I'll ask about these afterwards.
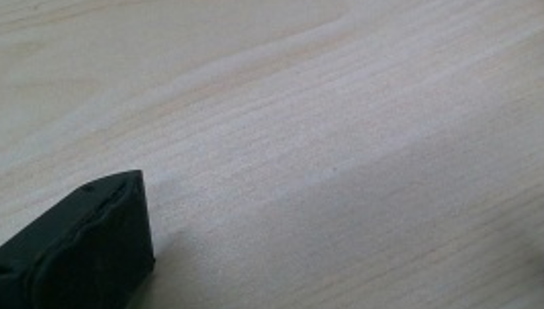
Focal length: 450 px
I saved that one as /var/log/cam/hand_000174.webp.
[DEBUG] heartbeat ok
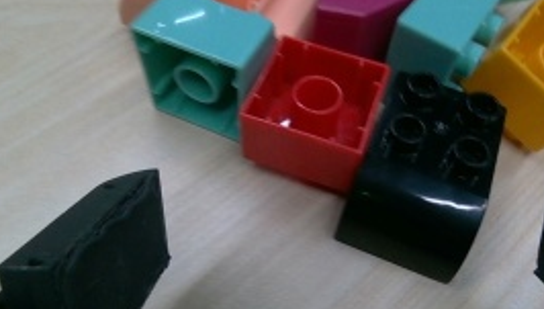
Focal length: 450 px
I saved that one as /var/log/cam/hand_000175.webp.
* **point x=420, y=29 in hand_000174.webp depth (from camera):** 0.13 metres
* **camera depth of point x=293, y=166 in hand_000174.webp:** 0.11 metres
